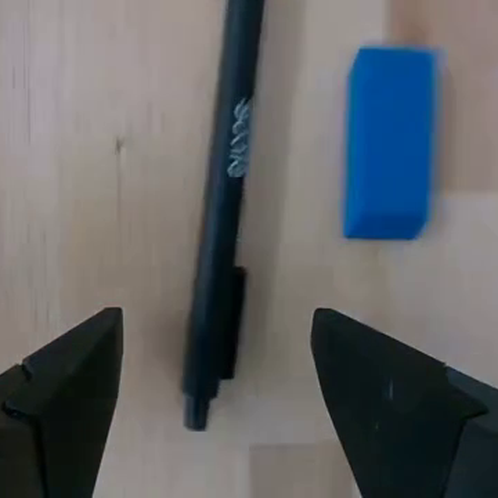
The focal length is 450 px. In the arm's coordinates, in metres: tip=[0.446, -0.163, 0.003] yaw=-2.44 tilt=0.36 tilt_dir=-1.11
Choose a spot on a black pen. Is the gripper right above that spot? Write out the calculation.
Black pen: at (217, 302)
Going straight down, the gripper lands at: (222, 327)
Offset right in the image ≈ -0.001 m
Offset up in the image ≈ 0.006 m
Image right, in the arm's axes = (cos(yaw), sin(yaw)) = (cos(-2.44), sin(-2.44)) = (-0.764, -0.645)
Image up, in the arm's axes = (-sin(yaw), cos(yaw)) = (0.645, -0.764)
Move = offset right × image right + offset up × image up = -0.001 × (-0.764, -0.645) + 0.006 × (0.645, -0.764) = (0.005, -0.004) m
Goal = tip + move = (0.446, -0.163) + (0.005, -0.004) = (0.451, -0.167) m
Length of the move = √(0.005² + (-0.004)²) = 0.006 m
Lined up (within 0.02 m)? 0.006 < 0.02, so yes
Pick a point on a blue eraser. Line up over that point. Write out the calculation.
Blue eraser: at (393, 78)
Going straight down, the gripper lands at: (222, 327)
Offset right in the image ≈ 0.047 m
Offset up in the image ≈ 0.066 m
Image right, in the arm's axes = (cos(yaw), sin(yaw)) = (cos(-2.44), sin(-2.44)) = (-0.764, -0.645)
Image up, in the arm's axes = (-sin(yaw), cos(yaw)) = (0.645, -0.764)
Move = offset right × image right + offset up × image up = 0.047 × (-0.764, -0.645) + 0.066 × (0.645, -0.764) = (0.007, -0.081) m
Goal = tip + move = (0.446, -0.163) + (0.007, -0.081) = (0.453, -0.244) m
Length of the move = √(0.007² + (-0.081)²) = 0.081 m
Lined up already (within 0.02 m)? 0.081 ≥ 0.02, so no
